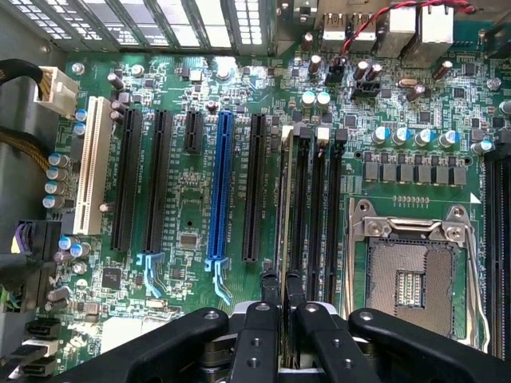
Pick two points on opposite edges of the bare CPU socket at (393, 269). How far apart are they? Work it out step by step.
True size ~ 7.8 cm
Edge pixels: (346, 266), (477, 275)
Size in the image = sqrt((477 - 346)**2 + (275 - 266)**2) = 131 px
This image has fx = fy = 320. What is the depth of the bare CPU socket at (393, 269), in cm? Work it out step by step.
Depth = focal length * true size / size in the image = 320 * 7.8 / 131 = 19.1 cm
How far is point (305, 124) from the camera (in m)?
0.199
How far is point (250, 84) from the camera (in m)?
0.206
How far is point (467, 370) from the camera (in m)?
0.072
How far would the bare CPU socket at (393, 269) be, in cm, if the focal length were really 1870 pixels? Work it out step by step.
Depth = focal length * true size / size in the image = 1870 * 7.8 / 131 = 111.3 cm
